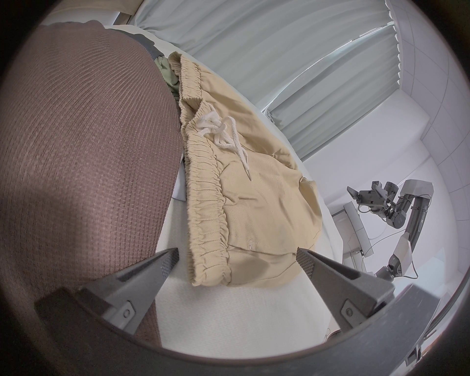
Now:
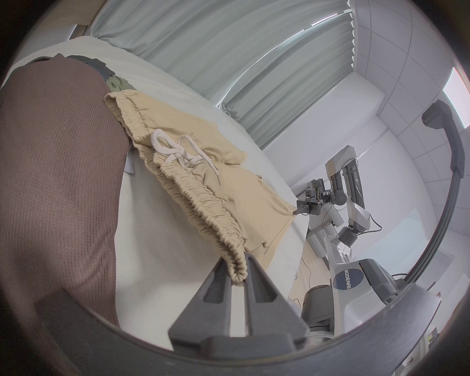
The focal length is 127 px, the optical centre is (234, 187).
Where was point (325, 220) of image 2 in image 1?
[354, 248]
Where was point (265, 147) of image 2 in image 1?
[306, 159]
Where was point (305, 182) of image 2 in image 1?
[342, 203]
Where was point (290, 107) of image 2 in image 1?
[336, 121]
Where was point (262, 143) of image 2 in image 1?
[303, 154]
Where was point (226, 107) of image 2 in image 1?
[270, 114]
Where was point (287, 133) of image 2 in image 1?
[330, 147]
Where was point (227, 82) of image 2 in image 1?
[275, 88]
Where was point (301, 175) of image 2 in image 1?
[339, 195]
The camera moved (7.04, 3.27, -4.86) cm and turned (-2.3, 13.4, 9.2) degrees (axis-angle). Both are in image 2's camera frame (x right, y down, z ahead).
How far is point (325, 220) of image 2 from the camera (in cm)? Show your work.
Match in image 1: (354, 248)
Lens distortion: too large to triangulate
Depth by eye ≈ 224.6 cm
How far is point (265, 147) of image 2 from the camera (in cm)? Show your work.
Match in image 1: (306, 159)
Lens distortion: too large to triangulate
Depth by eye ≈ 234.3 cm
